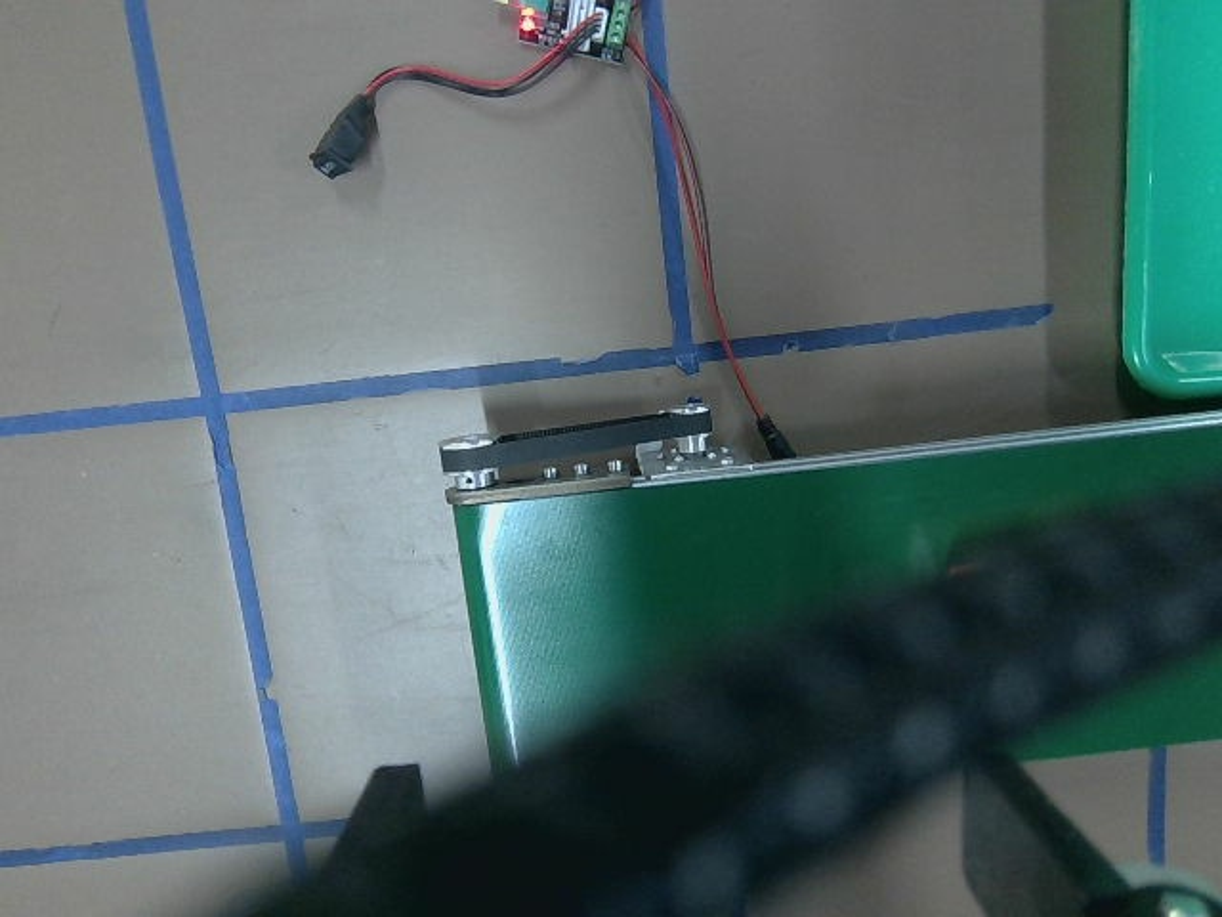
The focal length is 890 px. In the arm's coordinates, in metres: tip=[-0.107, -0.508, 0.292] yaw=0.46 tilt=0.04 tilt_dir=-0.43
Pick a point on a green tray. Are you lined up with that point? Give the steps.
Green tray: pixel (1173, 220)
Going straight down, the gripper lands at: (636, 521)
Gap right in the picture ≈ 0.268 m
Gap up in the picture ≈ 0.128 m
Picture right, in the arm's axes = (cos(yaw), sin(yaw)) = (cos(0.46), sin(0.46)) = (0.896, 0.444)
Picture up, in the arm's axes = (-sin(yaw), cos(yaw)) = (-0.444, 0.896)
Move = gap right * picture right + gap up * picture up = 0.268 * (0.896, 0.444) + 0.128 * (-0.444, 0.896) = (0.183, 0.234) m
New position = tip + move = (-0.107, -0.508) + (0.183, 0.234) = (0.076, -0.274) m
Distance to move = sqrt(0.183^2 + 0.234^2) = 0.297 m
Lined up (within 0.02 m)? 0.297 >= 0.02, so no
